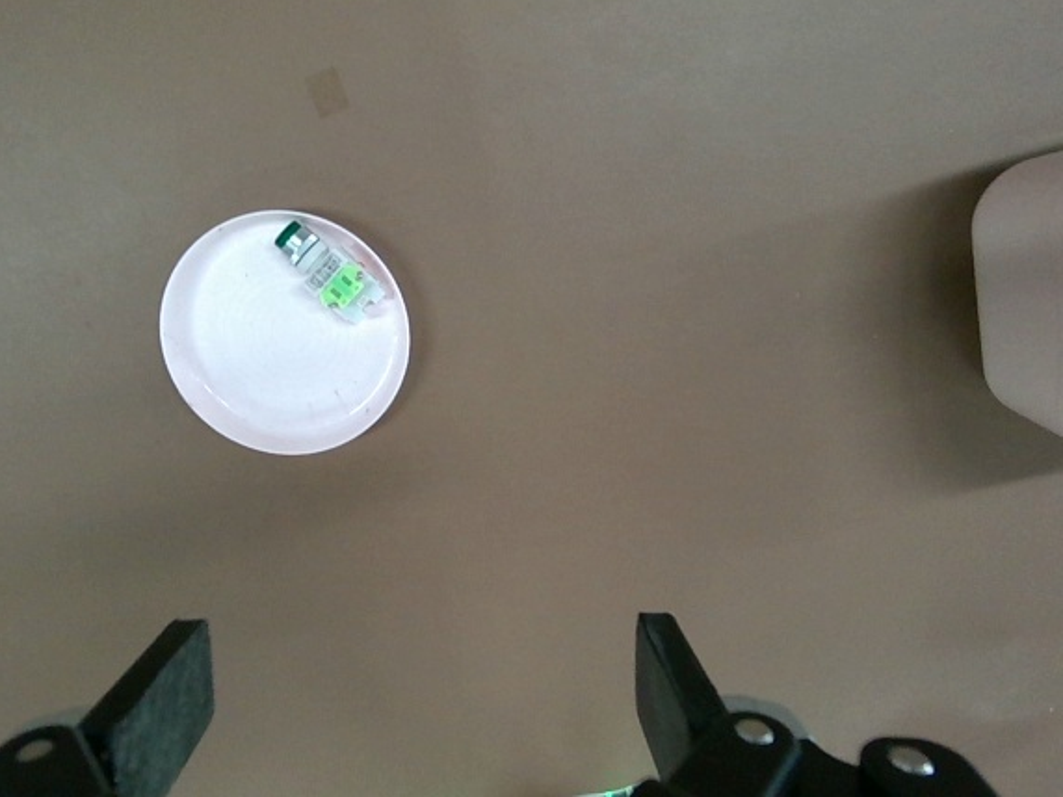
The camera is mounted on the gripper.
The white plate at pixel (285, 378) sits 55.9 centimetres from the camera.
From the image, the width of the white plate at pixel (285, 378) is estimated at 18.5 centimetres.
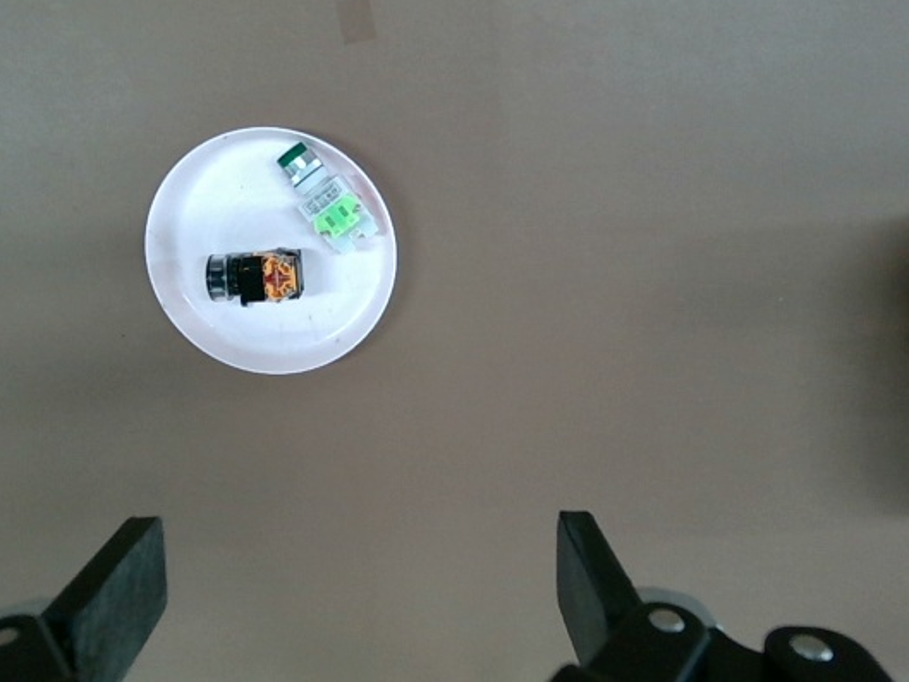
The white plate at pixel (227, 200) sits 49.8 centimetres from the camera.
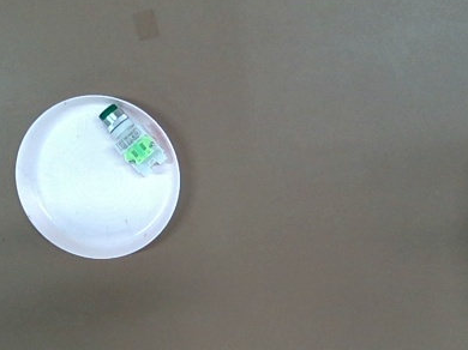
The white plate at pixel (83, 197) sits 54.2 centimetres from the camera.
